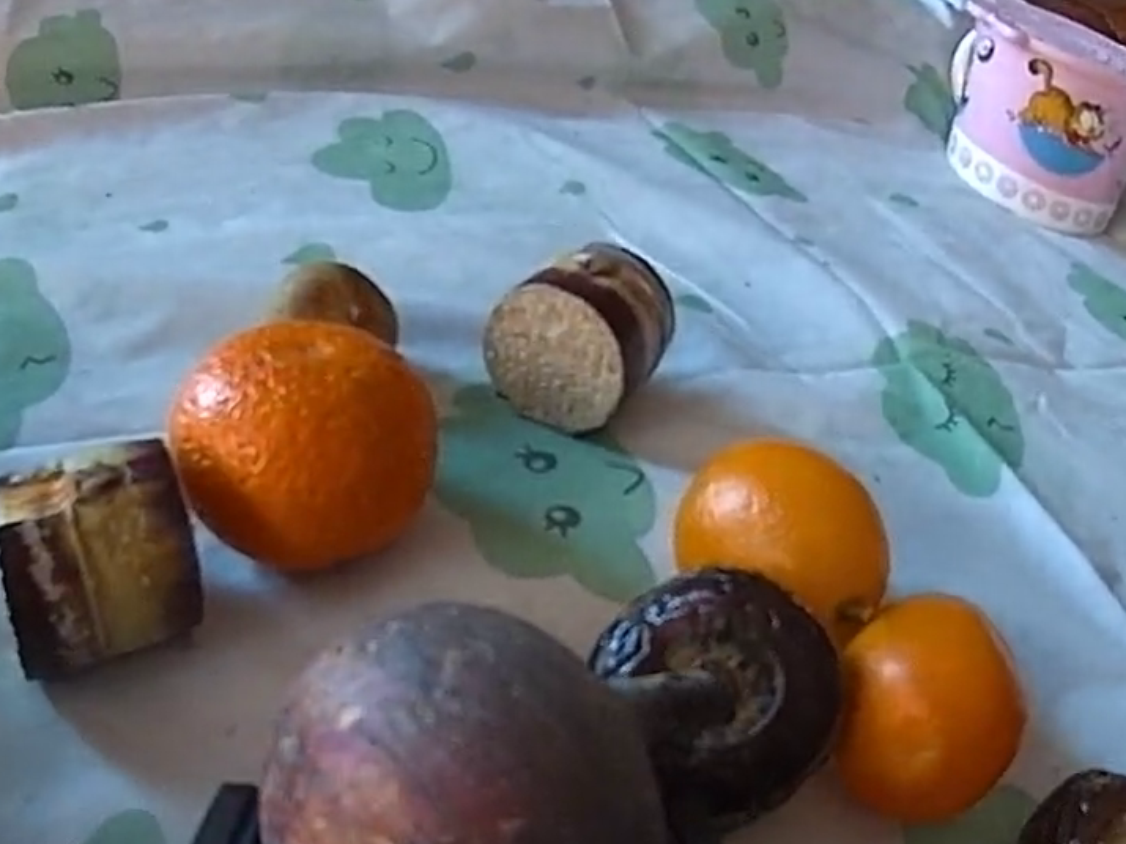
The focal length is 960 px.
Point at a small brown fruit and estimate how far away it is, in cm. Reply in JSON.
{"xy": [333, 296], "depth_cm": 19.2}
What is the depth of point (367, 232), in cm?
25.4
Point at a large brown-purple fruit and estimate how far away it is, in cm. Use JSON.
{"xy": [451, 810], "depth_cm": 8.9}
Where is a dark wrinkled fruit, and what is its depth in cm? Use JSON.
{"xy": [720, 692], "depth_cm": 12.9}
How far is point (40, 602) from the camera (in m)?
0.128
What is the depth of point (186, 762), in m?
0.139
